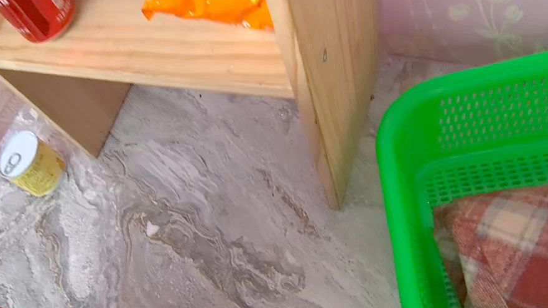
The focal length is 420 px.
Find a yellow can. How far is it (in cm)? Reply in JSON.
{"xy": [29, 160], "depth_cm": 61.3}
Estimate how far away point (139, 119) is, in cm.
66.4
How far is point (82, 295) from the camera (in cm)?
56.9
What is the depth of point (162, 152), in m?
0.623
